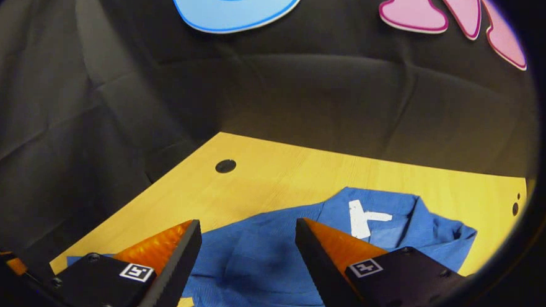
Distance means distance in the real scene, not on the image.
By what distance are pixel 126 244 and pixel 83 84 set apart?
594mm

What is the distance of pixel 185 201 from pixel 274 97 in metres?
0.339

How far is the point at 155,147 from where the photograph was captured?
662 millimetres

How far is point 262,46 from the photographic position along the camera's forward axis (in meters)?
0.341

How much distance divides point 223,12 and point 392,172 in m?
0.535

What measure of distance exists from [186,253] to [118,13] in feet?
2.489

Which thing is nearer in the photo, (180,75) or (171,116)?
(180,75)

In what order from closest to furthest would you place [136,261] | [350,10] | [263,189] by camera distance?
[136,261]
[350,10]
[263,189]

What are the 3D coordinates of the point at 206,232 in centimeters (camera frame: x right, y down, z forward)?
(-11.8, 17.1, 33.3)

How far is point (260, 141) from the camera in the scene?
1.863ft

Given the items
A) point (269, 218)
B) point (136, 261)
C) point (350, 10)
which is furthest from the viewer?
point (269, 218)

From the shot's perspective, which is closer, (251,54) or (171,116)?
(251,54)

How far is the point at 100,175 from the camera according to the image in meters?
0.547

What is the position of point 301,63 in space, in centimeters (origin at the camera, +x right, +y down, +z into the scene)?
(6.0, -19.2, 34.3)

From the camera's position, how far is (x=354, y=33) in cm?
25.4

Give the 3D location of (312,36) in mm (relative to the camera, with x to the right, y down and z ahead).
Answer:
(79, -227, 290)

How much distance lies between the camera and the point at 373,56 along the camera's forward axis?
27.3 centimetres

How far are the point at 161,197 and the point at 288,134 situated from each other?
1.223 feet

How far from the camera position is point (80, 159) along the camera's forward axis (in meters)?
0.474

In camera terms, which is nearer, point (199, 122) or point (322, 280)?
point (322, 280)

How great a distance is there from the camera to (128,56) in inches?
17.99

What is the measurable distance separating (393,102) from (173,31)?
541mm

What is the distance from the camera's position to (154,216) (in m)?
0.374
